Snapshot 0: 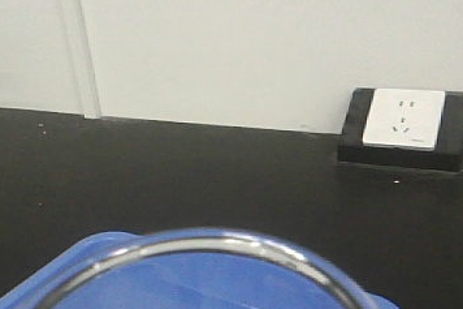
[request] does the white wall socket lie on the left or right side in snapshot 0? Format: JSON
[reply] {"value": "right"}
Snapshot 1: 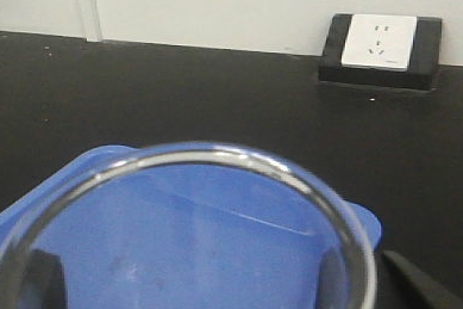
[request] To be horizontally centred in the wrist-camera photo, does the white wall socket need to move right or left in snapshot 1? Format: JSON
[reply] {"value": "left"}
